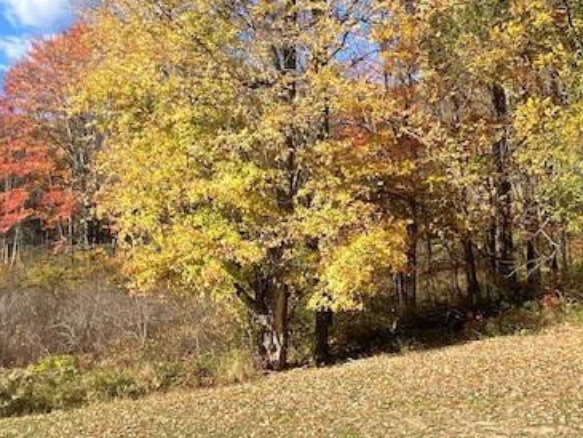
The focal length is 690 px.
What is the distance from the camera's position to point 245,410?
10107 mm

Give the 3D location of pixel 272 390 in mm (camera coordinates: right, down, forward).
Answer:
(-312, 2809, 11438)

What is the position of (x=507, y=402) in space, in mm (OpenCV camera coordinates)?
(2645, 2233, 8516)

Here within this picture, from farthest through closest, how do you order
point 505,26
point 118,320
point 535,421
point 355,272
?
1. point 118,320
2. point 505,26
3. point 355,272
4. point 535,421

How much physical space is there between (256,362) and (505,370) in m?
5.47

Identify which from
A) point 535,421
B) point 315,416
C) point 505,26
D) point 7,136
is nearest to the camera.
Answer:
point 535,421

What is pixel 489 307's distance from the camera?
1728 cm

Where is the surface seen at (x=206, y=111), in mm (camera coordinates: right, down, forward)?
(-1495, -1911, 12041)

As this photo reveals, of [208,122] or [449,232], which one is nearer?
[208,122]

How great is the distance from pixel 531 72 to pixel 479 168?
2.76 metres

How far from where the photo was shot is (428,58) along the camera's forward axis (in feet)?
49.4

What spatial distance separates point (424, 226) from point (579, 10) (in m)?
5.27

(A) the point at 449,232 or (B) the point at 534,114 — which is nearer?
(B) the point at 534,114

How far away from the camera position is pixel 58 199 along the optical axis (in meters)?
30.8

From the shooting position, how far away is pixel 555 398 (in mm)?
8311

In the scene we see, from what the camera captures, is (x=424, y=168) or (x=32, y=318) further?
(x=32, y=318)

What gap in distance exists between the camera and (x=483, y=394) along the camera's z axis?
911 centimetres

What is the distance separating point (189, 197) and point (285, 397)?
3.61 m

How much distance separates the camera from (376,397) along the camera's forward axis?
9.76 meters

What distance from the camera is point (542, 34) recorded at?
13.4 meters

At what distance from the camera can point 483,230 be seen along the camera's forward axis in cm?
1559

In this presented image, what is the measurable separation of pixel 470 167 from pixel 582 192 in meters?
2.29

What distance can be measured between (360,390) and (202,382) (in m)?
4.39
